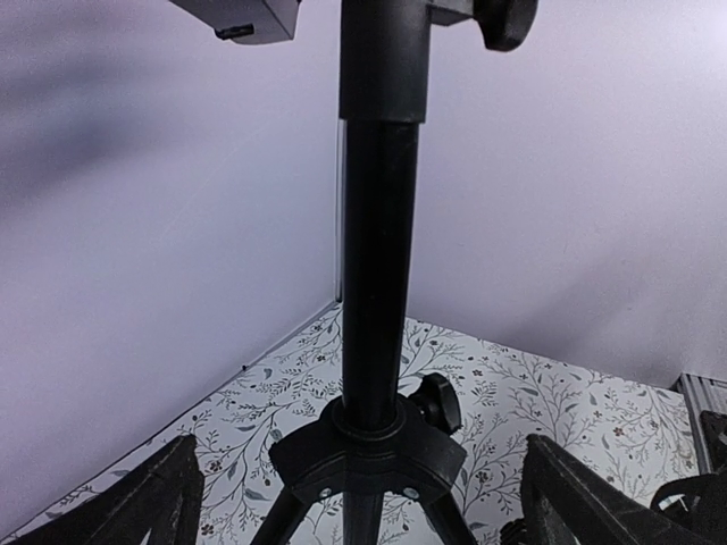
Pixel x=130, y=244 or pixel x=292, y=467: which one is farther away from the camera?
Pixel x=130, y=244.
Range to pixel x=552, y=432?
46.4 cm.
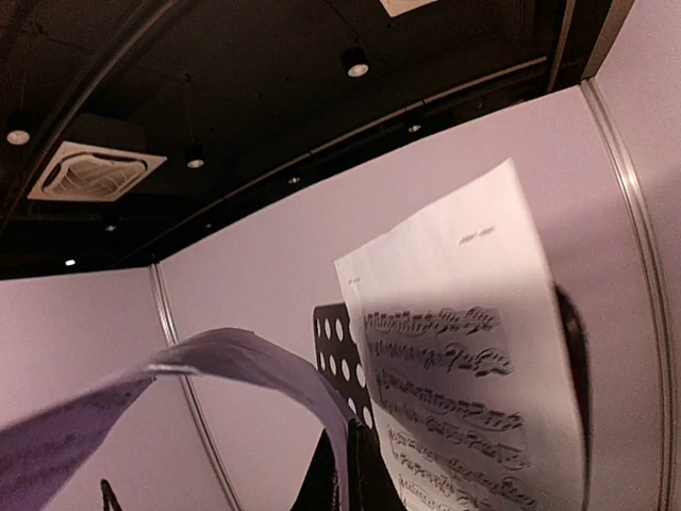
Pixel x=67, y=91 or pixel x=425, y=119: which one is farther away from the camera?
Pixel x=425, y=119.
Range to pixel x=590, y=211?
53.8 cm.
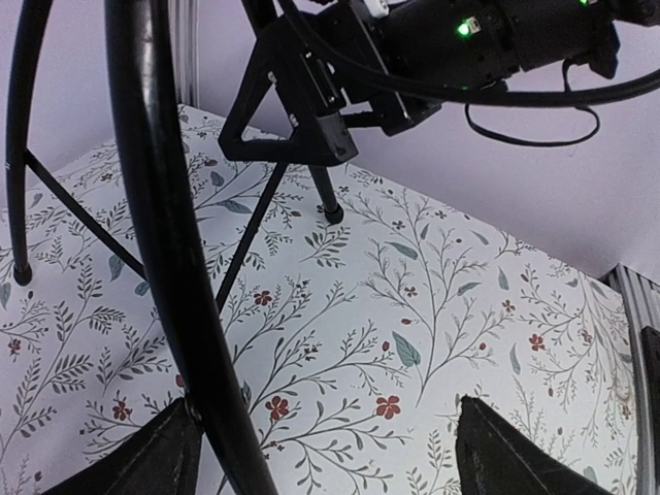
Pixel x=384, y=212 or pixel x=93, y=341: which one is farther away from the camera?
Pixel x=384, y=212.
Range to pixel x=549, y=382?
24.8 cm.
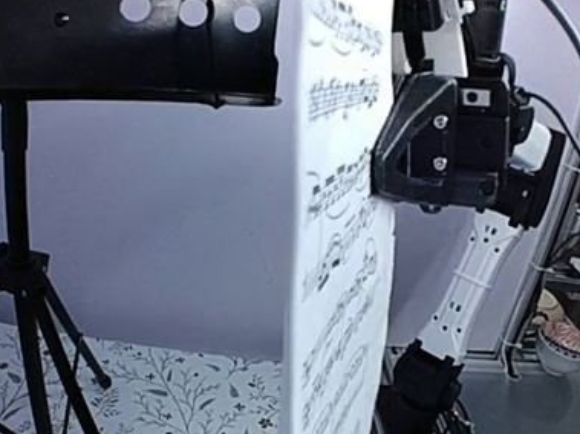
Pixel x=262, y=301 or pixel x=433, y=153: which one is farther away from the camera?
Pixel x=262, y=301.
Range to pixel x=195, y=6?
35.8 cm.
